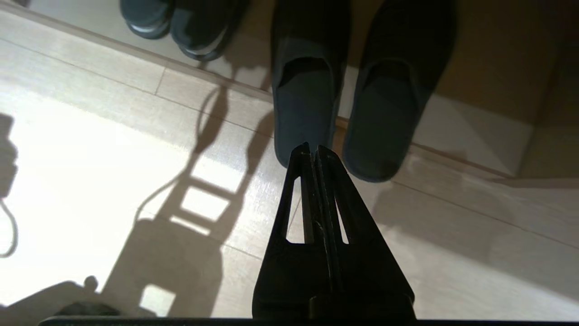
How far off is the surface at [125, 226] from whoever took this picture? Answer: ~50.9 cm
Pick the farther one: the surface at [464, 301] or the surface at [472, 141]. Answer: the surface at [464, 301]
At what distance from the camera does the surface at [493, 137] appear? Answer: ~37.8 cm
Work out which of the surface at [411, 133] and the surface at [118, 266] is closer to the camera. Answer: the surface at [411, 133]
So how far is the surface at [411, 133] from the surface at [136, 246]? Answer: ~48.0 cm
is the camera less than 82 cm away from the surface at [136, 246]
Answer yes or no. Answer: yes
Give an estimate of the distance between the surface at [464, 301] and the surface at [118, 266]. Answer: ~57.1 cm
